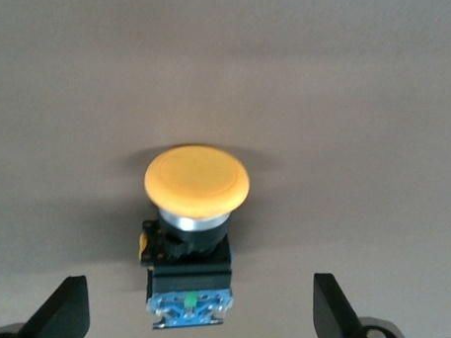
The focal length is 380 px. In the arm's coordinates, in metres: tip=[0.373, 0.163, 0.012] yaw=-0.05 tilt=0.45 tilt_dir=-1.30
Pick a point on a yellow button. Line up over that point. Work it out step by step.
Yellow button: pixel (191, 181)
Spot straight below the gripper: (203, 283)
Gap right in the picture ≈ -0.001 m
Gap up in the picture ≈ 0.052 m
Picture right, in the arm's axes = (cos(yaw), sin(yaw)) = (cos(-0.05), sin(-0.05)) = (0.999, -0.050)
Picture up, in the arm's axes = (-sin(yaw), cos(yaw)) = (0.050, 0.999)
Move = gap right × picture right + gap up × picture up = -0.001 × (0.999, -0.050) + 0.052 × (0.050, 0.999) = (0.002, 0.052) m
New position = tip + move = (0.373, 0.163) + (0.002, 0.052) = (0.375, 0.215) m
Length of the move = √(0.002² + 0.052²) = 0.052 m
Lined up to begin with (within 0.02 m)? 0.052 ≥ 0.02, so no
